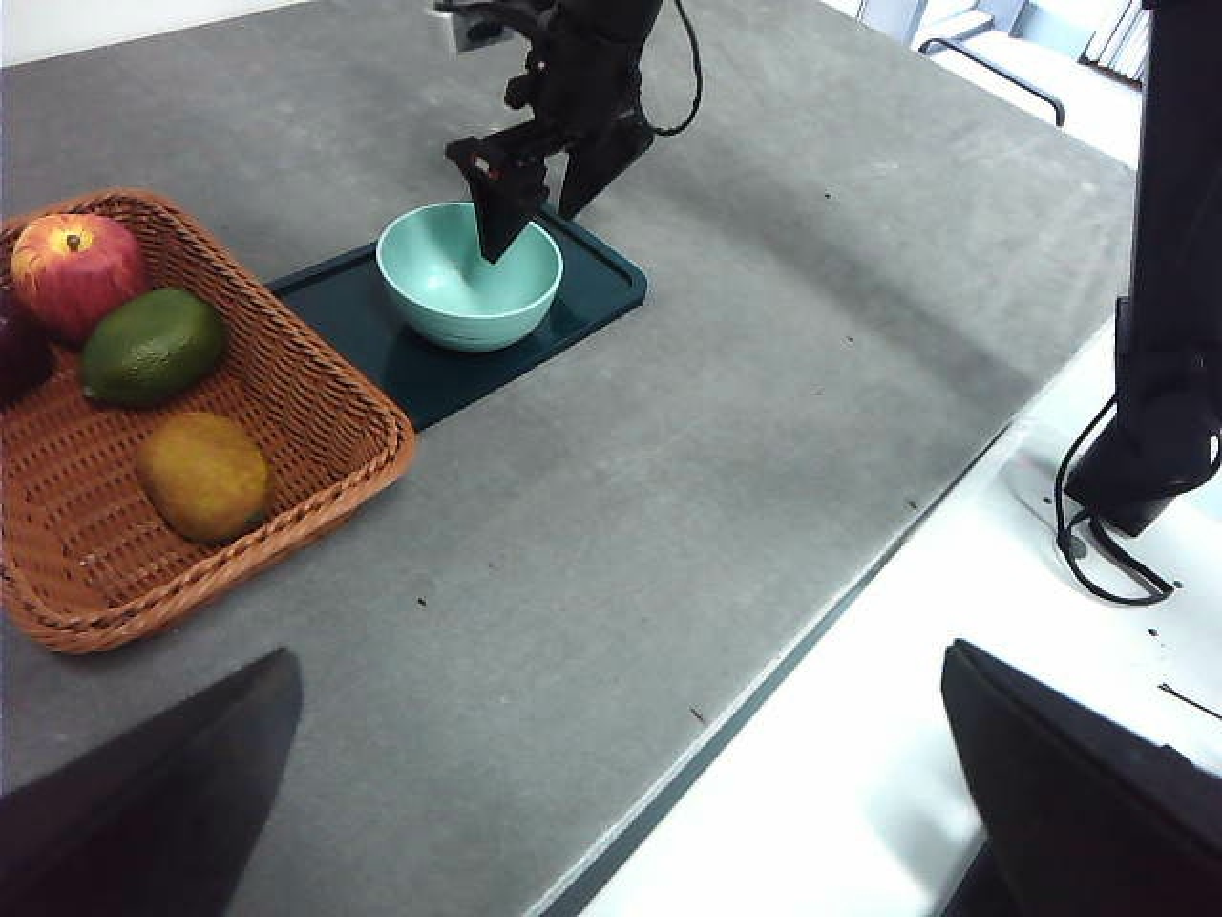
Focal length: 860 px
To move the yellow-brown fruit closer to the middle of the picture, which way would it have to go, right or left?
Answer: right
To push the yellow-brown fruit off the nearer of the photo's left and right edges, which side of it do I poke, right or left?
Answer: right
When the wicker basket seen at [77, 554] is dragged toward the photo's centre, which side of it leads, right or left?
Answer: right
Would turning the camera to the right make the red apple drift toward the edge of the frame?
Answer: yes
